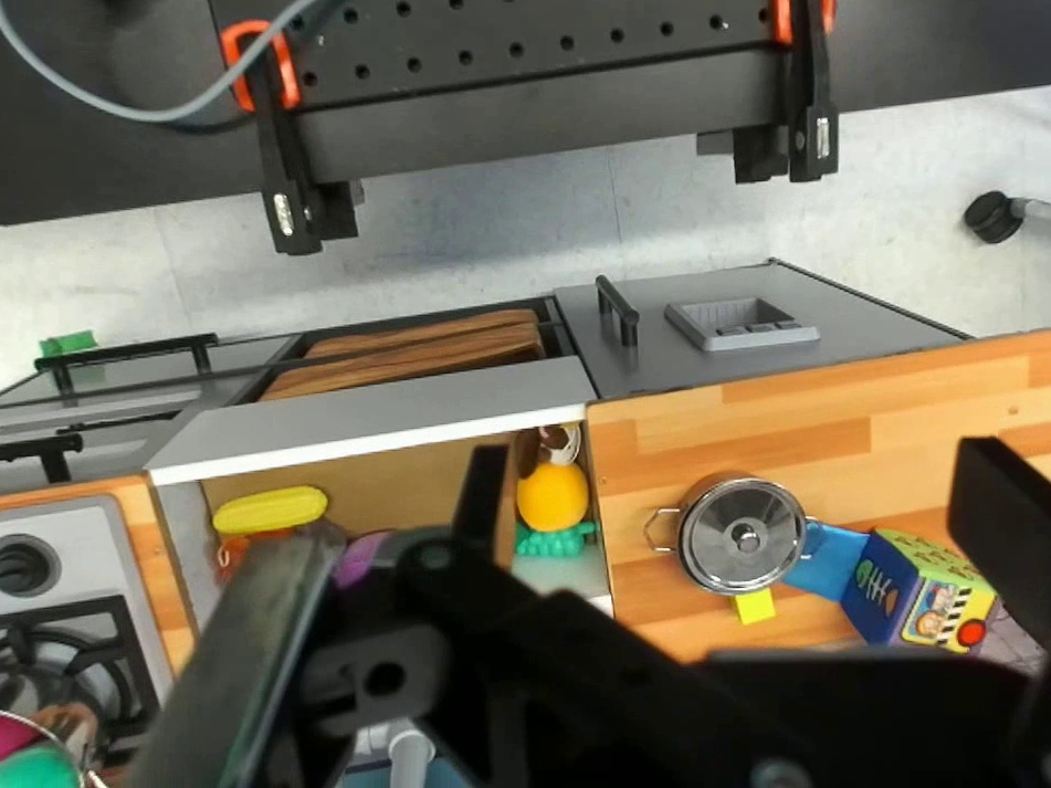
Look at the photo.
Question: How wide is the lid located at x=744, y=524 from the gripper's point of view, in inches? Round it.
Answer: ~4 in

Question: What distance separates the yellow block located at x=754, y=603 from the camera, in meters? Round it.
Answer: ~0.67 m

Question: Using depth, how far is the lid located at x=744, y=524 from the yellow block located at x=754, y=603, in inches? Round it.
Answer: ~3 in

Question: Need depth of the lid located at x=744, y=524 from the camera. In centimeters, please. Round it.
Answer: ~64 cm

